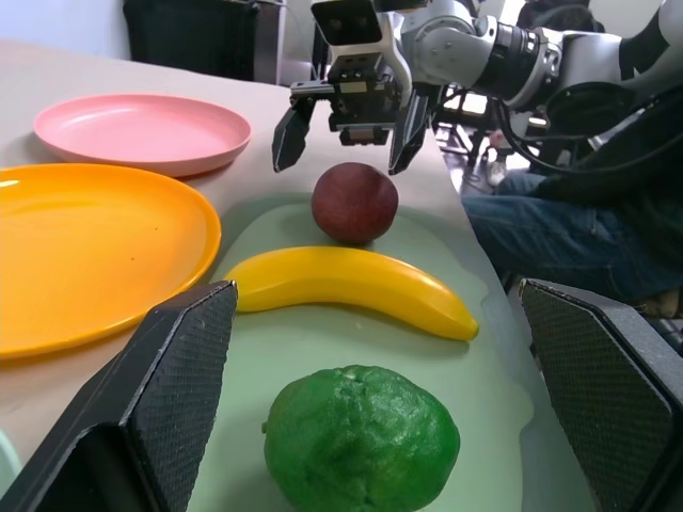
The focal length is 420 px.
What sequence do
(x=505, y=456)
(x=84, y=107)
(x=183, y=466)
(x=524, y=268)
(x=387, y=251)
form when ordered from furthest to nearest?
(x=524, y=268)
(x=84, y=107)
(x=387, y=251)
(x=505, y=456)
(x=183, y=466)

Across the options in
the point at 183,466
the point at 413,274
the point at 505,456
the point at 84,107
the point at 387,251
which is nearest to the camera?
the point at 183,466

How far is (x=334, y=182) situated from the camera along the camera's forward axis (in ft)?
0.90

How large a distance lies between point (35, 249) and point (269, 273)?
15.4 centimetres

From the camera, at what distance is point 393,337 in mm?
243

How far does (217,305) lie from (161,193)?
10.45 inches

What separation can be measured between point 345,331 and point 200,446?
0.542ft

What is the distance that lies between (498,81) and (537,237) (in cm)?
57.6

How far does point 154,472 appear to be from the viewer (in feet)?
0.20

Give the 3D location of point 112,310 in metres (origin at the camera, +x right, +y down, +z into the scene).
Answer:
(-0.122, 0.027, 0.223)

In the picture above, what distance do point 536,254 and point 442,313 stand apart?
2.301ft

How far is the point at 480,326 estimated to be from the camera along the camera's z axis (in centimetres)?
25.9

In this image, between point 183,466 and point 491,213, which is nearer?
point 183,466

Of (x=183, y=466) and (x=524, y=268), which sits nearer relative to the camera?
(x=183, y=466)

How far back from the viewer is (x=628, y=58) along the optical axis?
0.32 metres

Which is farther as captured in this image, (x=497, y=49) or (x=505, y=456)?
(x=497, y=49)

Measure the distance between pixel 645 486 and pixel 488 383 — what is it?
167 millimetres

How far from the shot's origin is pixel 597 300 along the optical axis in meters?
0.08

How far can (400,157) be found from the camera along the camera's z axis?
291 millimetres

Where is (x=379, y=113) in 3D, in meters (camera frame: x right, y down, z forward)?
(0.028, -0.111, 0.317)

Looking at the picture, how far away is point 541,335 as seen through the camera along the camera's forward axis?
0.305 feet

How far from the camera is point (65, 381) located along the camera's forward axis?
0.616 ft

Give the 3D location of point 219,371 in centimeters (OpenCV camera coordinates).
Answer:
(-2.7, 2.5, 9.2)
